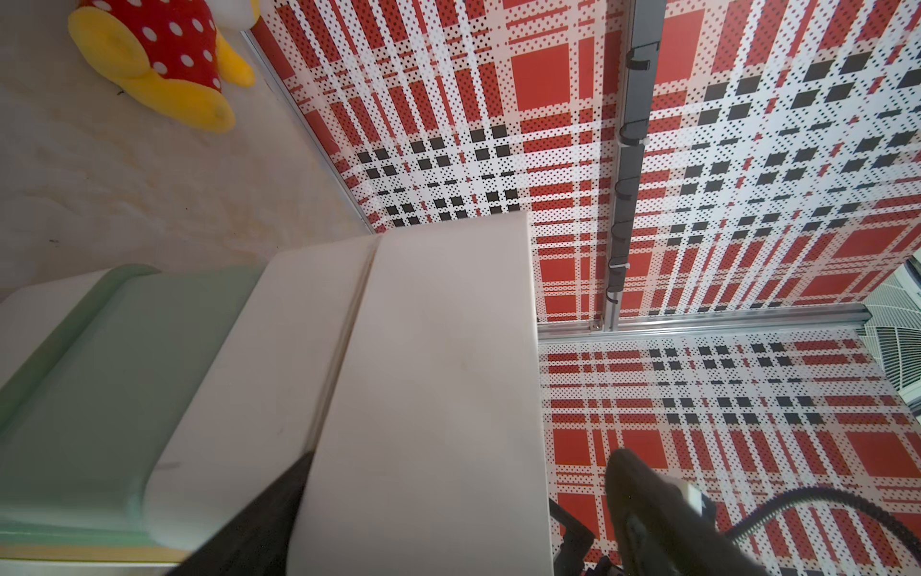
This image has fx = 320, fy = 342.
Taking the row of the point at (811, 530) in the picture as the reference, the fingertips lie above it.
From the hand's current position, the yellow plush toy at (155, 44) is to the left.
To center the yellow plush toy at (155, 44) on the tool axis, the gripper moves 9 inches to the left and 5 inches up.
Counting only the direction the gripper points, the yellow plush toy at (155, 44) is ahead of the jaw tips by 9 inches.
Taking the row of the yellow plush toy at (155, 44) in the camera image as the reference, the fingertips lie below it.
